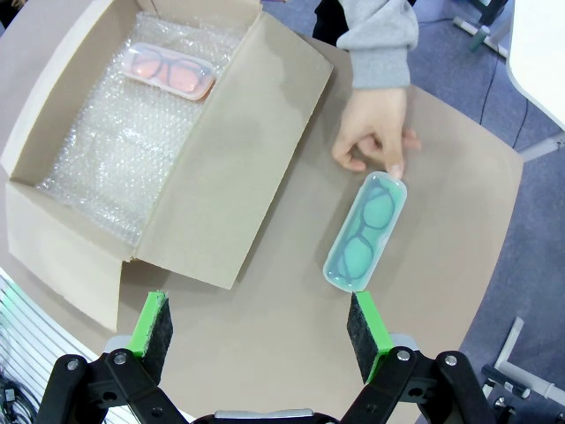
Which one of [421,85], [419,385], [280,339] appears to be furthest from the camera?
[421,85]

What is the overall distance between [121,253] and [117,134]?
0.664ft

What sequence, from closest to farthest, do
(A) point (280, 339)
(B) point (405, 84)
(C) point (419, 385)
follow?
1. (C) point (419, 385)
2. (B) point (405, 84)
3. (A) point (280, 339)

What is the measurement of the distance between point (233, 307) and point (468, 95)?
1504 millimetres

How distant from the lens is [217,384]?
0.400m

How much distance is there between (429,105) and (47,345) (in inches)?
35.74

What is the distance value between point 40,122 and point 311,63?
1.309 ft

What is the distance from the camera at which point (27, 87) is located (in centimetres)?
46.4

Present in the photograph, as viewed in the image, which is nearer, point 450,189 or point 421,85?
point 450,189

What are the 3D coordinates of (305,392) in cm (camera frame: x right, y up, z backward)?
(3.1, -24.1, -39.5)

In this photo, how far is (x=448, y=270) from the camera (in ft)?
1.326

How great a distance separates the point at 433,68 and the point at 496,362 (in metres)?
1.437

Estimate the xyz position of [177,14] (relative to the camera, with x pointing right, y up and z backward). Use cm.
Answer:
(-16.6, 32.1, -41.5)

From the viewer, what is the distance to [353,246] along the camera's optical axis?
396 millimetres

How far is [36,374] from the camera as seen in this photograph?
0.547 metres

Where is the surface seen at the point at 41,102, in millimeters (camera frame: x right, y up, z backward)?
(-354, 168, -351)

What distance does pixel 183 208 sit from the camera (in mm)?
338

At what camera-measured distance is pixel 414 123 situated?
429mm

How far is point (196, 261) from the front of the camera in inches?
14.04

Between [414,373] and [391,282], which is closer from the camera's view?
[414,373]

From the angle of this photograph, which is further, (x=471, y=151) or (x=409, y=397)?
(x=471, y=151)

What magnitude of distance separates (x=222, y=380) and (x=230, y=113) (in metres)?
0.349

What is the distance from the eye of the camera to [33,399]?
534 millimetres
